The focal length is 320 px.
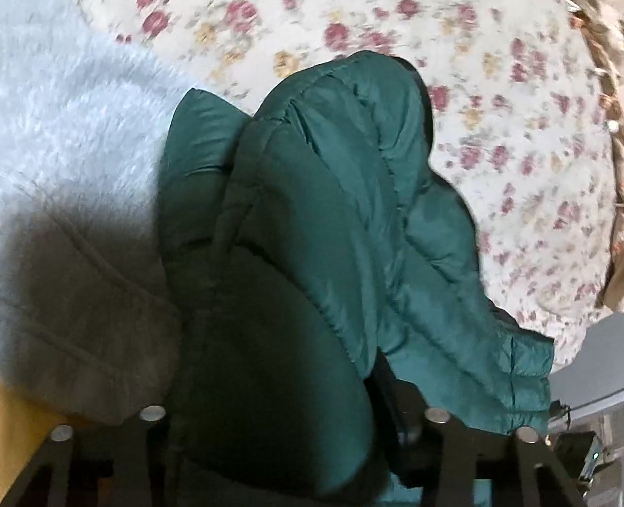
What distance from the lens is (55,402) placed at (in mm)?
83

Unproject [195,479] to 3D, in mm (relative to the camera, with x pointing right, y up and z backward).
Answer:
(-29, -56, -62)

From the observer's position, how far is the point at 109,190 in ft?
0.415

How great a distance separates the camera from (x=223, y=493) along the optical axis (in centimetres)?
6.0

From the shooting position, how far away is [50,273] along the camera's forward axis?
9.2 cm

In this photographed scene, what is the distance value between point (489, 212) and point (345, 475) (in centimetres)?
35.3

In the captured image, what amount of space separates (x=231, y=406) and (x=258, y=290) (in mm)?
34

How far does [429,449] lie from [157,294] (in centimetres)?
12.9

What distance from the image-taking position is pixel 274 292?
0.304ft

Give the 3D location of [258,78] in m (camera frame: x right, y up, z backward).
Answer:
(-0.038, 0.131, -0.211)

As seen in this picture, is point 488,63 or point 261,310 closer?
point 261,310

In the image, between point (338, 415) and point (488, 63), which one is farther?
point (488, 63)

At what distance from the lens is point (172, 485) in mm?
58

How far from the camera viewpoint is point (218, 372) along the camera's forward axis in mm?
81

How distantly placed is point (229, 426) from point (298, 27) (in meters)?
0.262

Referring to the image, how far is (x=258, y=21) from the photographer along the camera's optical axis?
196mm

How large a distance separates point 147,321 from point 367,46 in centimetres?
25.8

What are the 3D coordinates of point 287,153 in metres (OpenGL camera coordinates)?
(-0.009, 0.037, -0.115)

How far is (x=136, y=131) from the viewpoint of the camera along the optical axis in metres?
0.143

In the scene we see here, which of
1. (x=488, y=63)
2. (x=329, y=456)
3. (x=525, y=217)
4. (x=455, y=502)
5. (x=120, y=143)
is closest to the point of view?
(x=455, y=502)

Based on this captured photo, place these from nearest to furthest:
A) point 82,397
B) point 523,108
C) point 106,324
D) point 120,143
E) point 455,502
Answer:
point 455,502, point 82,397, point 106,324, point 120,143, point 523,108

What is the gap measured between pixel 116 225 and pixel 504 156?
0.374 meters

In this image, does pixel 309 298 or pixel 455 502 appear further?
pixel 309 298
